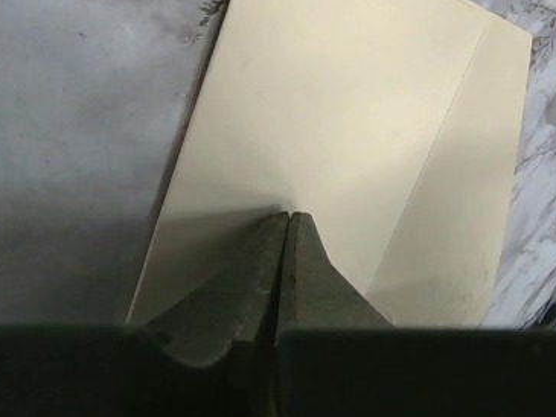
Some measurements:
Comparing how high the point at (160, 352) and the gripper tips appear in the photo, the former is lower.
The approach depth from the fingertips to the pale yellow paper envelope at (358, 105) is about 26 mm.
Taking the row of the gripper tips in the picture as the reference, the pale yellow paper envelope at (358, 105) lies above it.
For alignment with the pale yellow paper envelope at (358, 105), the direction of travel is right.
